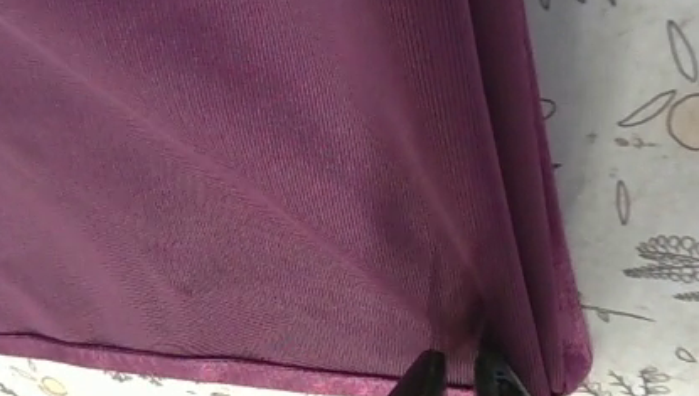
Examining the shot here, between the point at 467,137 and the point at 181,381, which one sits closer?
the point at 467,137

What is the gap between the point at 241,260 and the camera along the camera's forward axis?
157 mm

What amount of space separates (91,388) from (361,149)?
12.6cm

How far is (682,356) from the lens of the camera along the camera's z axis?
0.129 metres

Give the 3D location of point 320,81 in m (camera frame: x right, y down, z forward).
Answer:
(-0.004, -0.019, 0.125)

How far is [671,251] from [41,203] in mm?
131

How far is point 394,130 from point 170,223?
58mm

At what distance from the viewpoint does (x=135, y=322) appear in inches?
7.22

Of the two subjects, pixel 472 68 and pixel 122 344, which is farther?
pixel 122 344

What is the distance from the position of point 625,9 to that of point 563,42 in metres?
0.010

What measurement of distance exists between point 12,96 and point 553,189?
0.348ft

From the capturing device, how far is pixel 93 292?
18.2cm

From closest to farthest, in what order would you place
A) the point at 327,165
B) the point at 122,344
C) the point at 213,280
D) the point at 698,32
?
1. the point at 698,32
2. the point at 327,165
3. the point at 213,280
4. the point at 122,344

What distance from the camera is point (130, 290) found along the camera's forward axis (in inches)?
6.94

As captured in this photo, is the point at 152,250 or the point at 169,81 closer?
the point at 169,81

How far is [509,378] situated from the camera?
120mm

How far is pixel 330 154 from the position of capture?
0.131 m

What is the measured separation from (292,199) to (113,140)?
3.9 cm

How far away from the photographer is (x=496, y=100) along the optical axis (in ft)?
0.366

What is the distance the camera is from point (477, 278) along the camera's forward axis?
5.23 inches

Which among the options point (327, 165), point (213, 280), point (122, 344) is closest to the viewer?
point (327, 165)

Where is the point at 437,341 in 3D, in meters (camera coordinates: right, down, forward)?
(0.018, 0.029, 0.146)

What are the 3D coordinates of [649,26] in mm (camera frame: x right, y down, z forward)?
(42, -24, 100)
